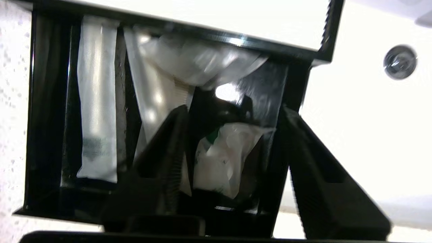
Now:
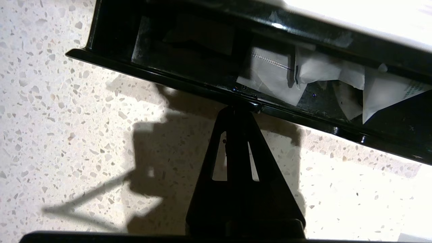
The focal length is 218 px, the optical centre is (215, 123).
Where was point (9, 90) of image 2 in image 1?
out of view
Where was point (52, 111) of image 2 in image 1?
[12, 100]
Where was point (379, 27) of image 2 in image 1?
[186, 19]
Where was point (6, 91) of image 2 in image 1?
out of view
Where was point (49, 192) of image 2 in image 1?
[16, 163]
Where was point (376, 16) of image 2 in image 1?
[184, 14]
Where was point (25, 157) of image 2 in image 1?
out of view
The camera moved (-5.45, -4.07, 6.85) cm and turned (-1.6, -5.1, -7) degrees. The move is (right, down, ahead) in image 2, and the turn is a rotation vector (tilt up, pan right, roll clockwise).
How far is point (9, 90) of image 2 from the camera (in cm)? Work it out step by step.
Same point in image 1: out of view, so can't triangulate
Depth ≈ 15.1 cm
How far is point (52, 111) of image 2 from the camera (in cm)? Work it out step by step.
Same point in image 1: (12, 100)
Lens distortion: small
With the camera's turn undone = (12, 100) rotated by (1.6, 5.1, 7) degrees = (49, 74)
Disparity in y = 74 - 111 = -37 px
Pixels from centre = 74 - 123 = -49 px
Depth = (focal length · move down - pixels from centre · move ahead) / disparity = (218 · (-4.07) - (-49) · 6.85) / (-37) = (-887.26 - (-335.65)) / (-37) = -551.61 / (-37) = 14.9 cm
